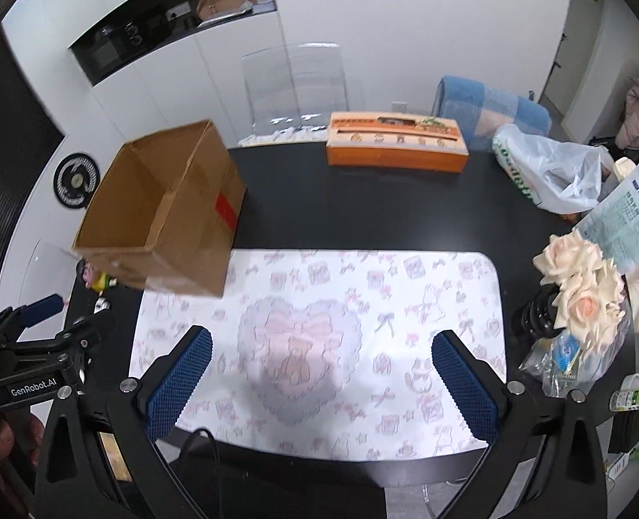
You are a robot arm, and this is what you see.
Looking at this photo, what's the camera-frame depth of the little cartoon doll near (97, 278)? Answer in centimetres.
52.1
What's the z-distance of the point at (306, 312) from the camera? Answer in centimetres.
48.2
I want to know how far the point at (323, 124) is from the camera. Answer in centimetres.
111.4
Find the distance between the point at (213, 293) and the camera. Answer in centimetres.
48.3
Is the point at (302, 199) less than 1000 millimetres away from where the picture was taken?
yep
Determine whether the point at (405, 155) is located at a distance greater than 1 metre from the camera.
nope
